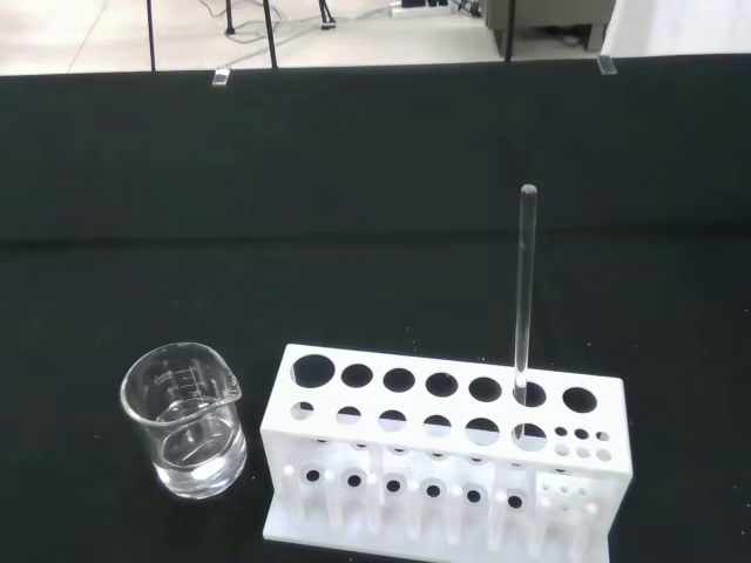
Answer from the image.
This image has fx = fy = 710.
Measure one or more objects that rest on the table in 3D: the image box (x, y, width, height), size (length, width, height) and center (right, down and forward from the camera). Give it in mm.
- clear glass beaker: [121, 342, 125, 156], [66, 66, 100], [-128, 100, 504] mm

